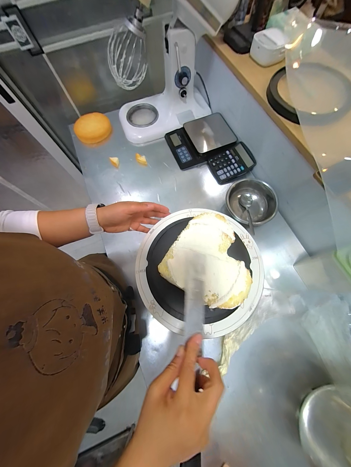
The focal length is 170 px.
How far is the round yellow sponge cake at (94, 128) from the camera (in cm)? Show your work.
Edge pixels: (73, 128), (112, 128)
Real size: about 16.7 cm
Size in pixels = 112 - 73 = 39 px
Depth = focal length * real size / size in pixels = 170 * 16.7 / 39 = 72.8 cm
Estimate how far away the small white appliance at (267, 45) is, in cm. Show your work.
Edge pixels: (268, 28), (268, 66)
Real size: about 11.6 cm
Size in pixels = 66 - 28 = 38 px
Depth = focal length * real size / size in pixels = 170 * 11.6 / 38 = 51.9 cm
